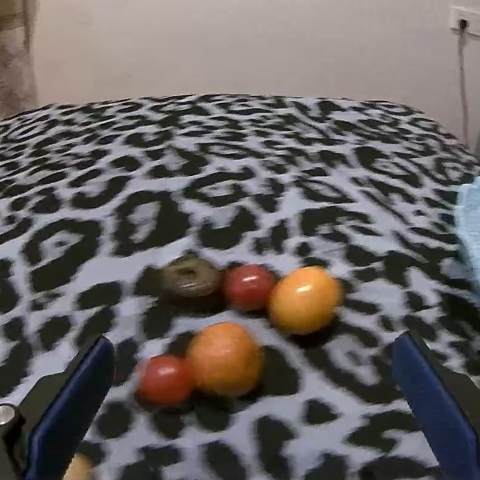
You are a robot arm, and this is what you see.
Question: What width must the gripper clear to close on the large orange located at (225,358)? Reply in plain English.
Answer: Something like 36 mm.

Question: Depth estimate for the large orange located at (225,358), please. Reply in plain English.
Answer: I'd estimate 170 mm.

